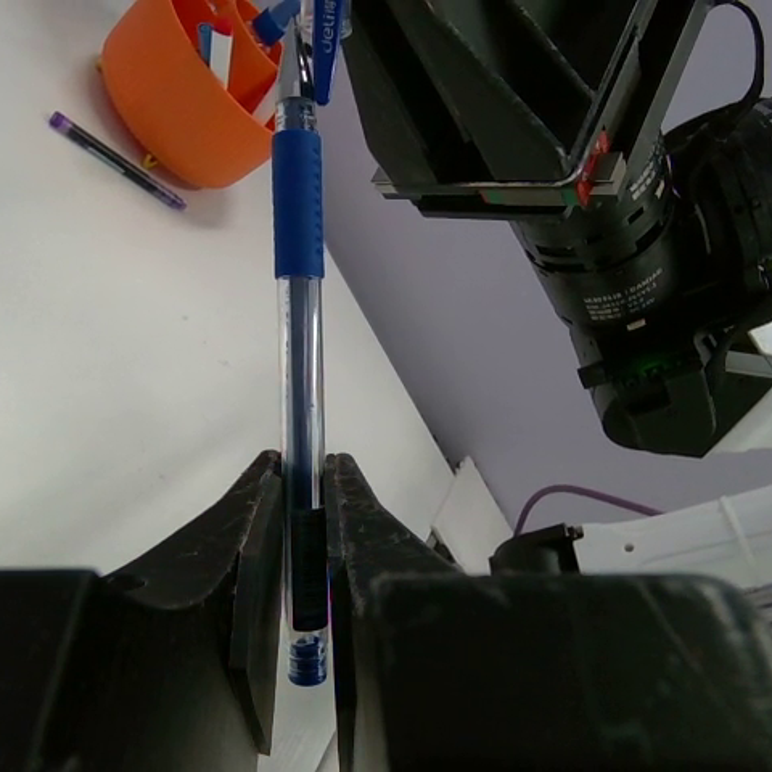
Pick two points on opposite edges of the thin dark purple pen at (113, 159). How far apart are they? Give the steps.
Actual span: about 11.2 cm
Edges: (50, 116), (183, 207)
Span in the image = sqrt((183 - 50)^2 + (207 - 116)^2) = 161 px
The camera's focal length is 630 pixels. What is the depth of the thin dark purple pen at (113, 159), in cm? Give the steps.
Depth = focal length * actual span / span in the image = 630 * 11.2 / 161 = 43.8 cm
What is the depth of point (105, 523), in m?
0.319
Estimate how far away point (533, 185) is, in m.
0.166
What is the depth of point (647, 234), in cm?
22.2
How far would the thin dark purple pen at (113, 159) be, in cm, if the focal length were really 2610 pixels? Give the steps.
Depth = focal length * actual span / span in the image = 2610 * 11.2 / 161 = 181.6 cm
